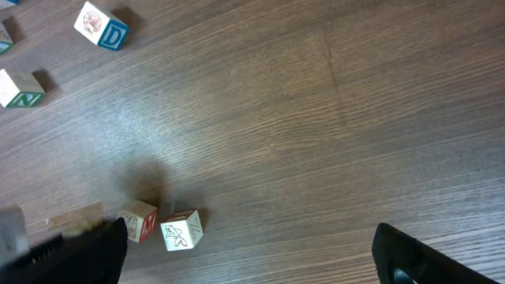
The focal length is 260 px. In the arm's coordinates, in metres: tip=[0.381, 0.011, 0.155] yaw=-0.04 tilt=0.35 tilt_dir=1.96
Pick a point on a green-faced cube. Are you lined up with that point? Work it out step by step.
Green-faced cube: pixel (21, 91)
Spot straight below the gripper: (276, 158)
Error right in the picture ≈ -0.272 m
Error up in the picture ≈ 0.068 m
Picture right, in the arm's axes = (cos(yaw), sin(yaw)) = (cos(-0.04), sin(-0.04)) = (0.999, -0.040)
Picture up, in the arm's axes = (-sin(yaw), cos(yaw)) = (0.040, 0.999)
Move = error right * picture right + error up * picture up = -0.272 * (0.999, -0.040) + 0.068 * (0.040, 0.999) = (-0.269, 0.079) m
Goal = tip + move = (0.381, 0.011) + (-0.269, 0.079) = (0.112, 0.090) m
Length of the move = sqrt((-0.269)^2 + 0.079^2) = 0.280 m
Lined up (within 0.02 m)? 0.280 >= 0.02, so no
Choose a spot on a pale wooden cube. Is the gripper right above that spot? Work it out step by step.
Pale wooden cube: pixel (100, 27)
Spot straight below the gripper: (276, 158)
Error right in the picture ≈ -0.167 m
Error up in the picture ≈ 0.127 m
Picture right, in the arm's axes = (cos(yaw), sin(yaw)) = (cos(-0.04), sin(-0.04)) = (0.999, -0.040)
Picture up, in the arm's axes = (-sin(yaw), cos(yaw)) = (0.040, 0.999)
Move = error right * picture right + error up * picture up = -0.167 * (0.999, -0.040) + 0.127 * (0.040, 0.999) = (-0.162, 0.134) m
Goal = tip + move = (0.381, 0.011) + (-0.162, 0.134) = (0.219, 0.145) m
Length of the move = sqrt((-0.162)^2 + 0.134^2) = 0.210 m
Lined up (within 0.02 m)? 0.210 >= 0.02, so no
